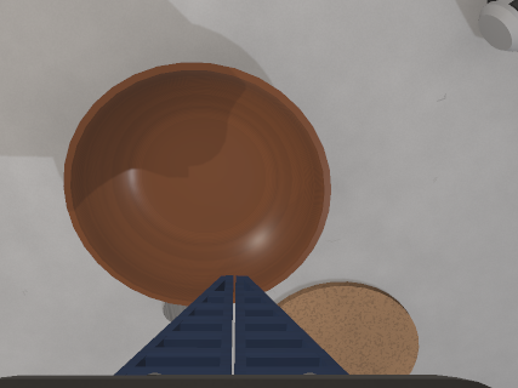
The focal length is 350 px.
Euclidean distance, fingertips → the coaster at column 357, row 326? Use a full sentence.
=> From the fingertips, the distance to the coaster at column 357, row 326 comes to 0.113 metres.
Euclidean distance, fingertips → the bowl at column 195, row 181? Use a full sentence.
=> From the fingertips, the distance to the bowl at column 195, row 181 comes to 0.057 metres.
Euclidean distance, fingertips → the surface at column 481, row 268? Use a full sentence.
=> From the fingertips, the distance to the surface at column 481, row 268 comes to 0.156 metres.
